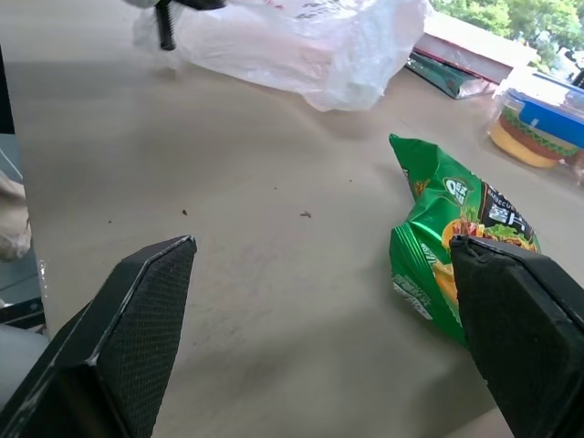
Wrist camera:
What is the distance between the camera and the spot at pixel <164, 37>? Answer in cm.
Answer:
Approximately 32.6 centimeters
What is the distance between the camera and the spot at pixel <469, 286>? Answer in cm.
Answer:
Approximately 8.7 centimeters
What is the distance between the camera and the spot at pixel <255, 26>? Answer in cm.
Answer:
Approximately 36.6 centimeters
What is the distance between the camera and the spot at pixel <103, 314>? Answer in cm.
Answer:
Approximately 6.2 centimeters
What is the distance between the camera and the spot at pixel <302, 203>? Answer in cm.
Answer:
Approximately 26.4 centimeters
What is the distance between the camera and the spot at pixel <507, 385>? Answer in cm.
Answer:
Approximately 7.2 centimeters
How far into the scene is the spot at pixel <518, 267>, counting from the camera? Answer in cm.
Answer:
Approximately 7.3 centimeters
What's the straight distance from the spot at pixel <255, 26> over to the spot at pixel <469, 286>? Answer in cm.
Answer:
Approximately 36.0 centimeters
